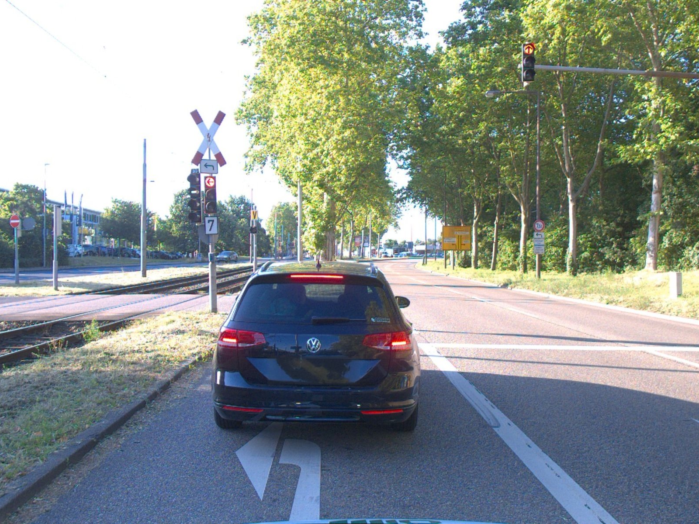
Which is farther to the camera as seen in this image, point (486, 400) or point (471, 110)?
point (471, 110)

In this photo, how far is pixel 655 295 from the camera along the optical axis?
23207 millimetres

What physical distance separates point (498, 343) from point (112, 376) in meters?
7.16

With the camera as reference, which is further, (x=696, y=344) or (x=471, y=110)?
(x=471, y=110)

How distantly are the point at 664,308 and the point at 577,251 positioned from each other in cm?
3266

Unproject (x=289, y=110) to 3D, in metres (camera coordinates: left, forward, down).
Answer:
(3.69, 43.33, -8.88)

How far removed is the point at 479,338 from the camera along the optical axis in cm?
1339

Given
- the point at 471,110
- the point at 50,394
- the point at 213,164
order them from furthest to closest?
the point at 471,110, the point at 213,164, the point at 50,394

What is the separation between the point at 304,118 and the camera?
3705 cm

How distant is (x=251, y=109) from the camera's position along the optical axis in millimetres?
58420

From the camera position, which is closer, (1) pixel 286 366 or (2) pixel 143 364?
(1) pixel 286 366

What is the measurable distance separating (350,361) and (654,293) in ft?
69.6

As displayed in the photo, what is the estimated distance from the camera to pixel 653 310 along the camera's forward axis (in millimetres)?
20713

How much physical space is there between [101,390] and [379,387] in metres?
3.29

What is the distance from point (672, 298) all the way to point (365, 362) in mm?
19383

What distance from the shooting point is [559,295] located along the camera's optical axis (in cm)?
2900

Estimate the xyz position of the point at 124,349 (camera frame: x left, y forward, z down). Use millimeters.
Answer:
(3205, 10052, 1193)

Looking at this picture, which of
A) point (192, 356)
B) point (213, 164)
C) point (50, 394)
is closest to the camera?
point (50, 394)

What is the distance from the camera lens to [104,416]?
244 inches

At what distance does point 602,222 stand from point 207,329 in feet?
146

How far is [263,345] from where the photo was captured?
5.37 meters

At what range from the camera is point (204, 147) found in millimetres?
15988

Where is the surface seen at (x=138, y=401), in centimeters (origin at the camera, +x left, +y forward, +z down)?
(206, 687, 129)
